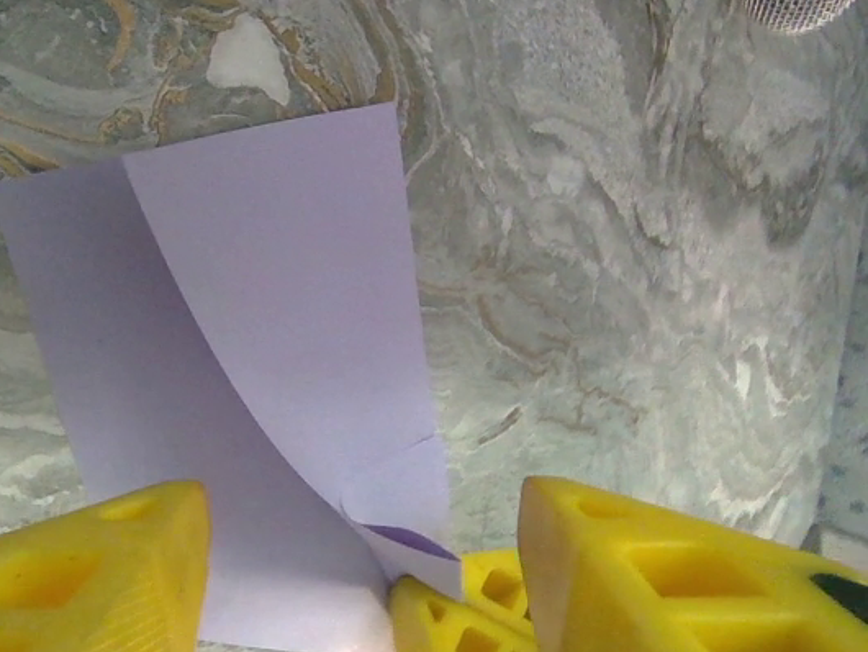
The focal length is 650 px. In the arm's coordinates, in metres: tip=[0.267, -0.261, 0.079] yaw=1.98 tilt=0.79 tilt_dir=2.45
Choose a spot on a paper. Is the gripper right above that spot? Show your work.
Paper: pixel (218, 284)
Spot straight below the gripper: (164, 408)
Offset right in the image ≈ 0.014 m
Offset up in the image ≈ 0.025 m
Image right, in the arm's axes = (cos(yaw), sin(yaw)) = (cos(1.98), sin(1.98)) = (-0.398, 0.917)
Image up, in the arm's axes = (-sin(yaw), cos(yaw)) = (-0.917, -0.398)
Move = offset right * image right + offset up * image up = 0.014 * (-0.398, 0.917) + 0.025 * (-0.917, -0.398) = (-0.028, 0.003) m
Target = tip + move = (0.267, -0.261) + (-0.028, 0.003) = (0.239, -0.258) m
Distance to move = sqrt((-0.028)^2 + 0.003^2) = 0.028 m
Lined up (within 0.02 m)? 0.028 >= 0.02, so no
